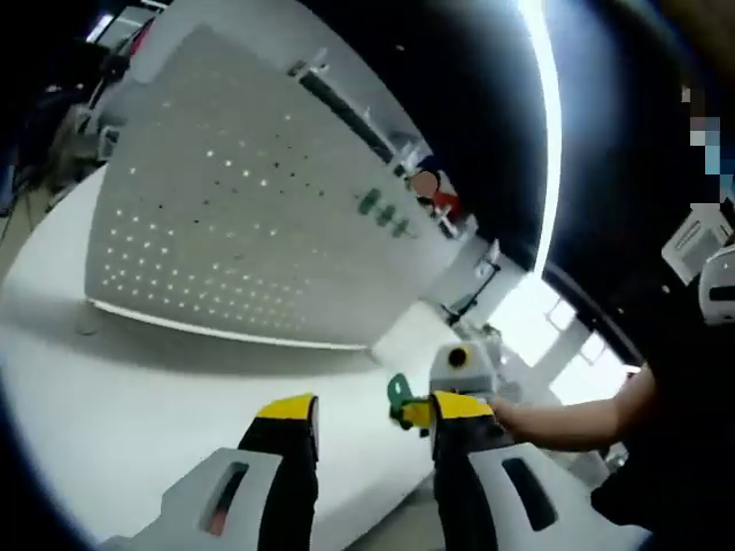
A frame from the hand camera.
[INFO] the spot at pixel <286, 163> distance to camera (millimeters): 251
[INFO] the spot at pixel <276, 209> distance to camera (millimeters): 283
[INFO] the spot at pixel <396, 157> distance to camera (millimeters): 2591
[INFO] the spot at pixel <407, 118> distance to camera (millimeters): 2923
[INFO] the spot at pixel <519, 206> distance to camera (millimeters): 3342
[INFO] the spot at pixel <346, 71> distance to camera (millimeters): 2050
